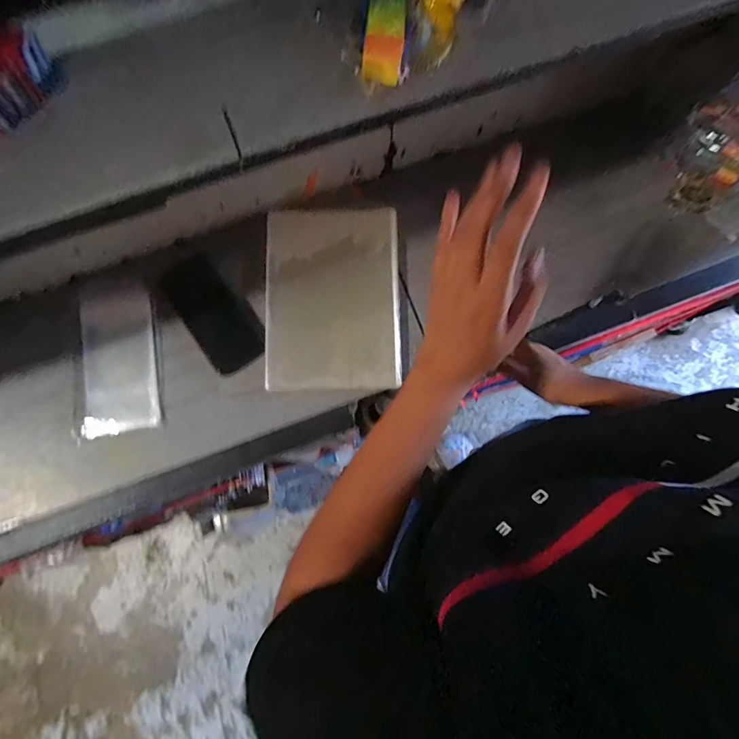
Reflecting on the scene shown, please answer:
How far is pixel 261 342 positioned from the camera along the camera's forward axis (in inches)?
22.50

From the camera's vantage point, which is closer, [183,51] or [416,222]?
[183,51]

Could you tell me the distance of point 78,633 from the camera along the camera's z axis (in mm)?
1241

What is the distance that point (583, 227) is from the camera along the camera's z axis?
2.213 feet

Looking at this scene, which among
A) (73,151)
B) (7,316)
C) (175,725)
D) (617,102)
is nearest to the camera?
(73,151)

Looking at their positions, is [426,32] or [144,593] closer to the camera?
[426,32]

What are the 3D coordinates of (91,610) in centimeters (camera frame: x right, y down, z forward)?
(-84.9, 73.5, 125.6)

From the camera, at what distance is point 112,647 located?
1264 mm

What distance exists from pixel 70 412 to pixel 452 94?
1.974 feet

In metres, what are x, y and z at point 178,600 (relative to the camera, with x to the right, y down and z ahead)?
(-0.609, 0.735, 1.312)

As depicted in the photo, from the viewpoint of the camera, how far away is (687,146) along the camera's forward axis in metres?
0.543

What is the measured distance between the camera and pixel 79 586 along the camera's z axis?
4.148ft

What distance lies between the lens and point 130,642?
1229mm

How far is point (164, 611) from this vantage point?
1.287 m

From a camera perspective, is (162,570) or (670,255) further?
(162,570)

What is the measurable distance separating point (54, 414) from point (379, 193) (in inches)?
21.89

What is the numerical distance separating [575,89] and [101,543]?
1.537 meters

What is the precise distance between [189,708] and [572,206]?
162.1 cm

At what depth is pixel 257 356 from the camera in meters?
0.567

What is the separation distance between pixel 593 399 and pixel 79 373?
0.674m

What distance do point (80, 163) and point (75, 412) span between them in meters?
0.373

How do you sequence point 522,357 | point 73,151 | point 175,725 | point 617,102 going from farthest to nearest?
point 175,725 → point 617,102 → point 522,357 → point 73,151

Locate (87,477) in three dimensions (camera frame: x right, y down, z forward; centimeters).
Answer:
(-37.7, 14.4, 55.0)
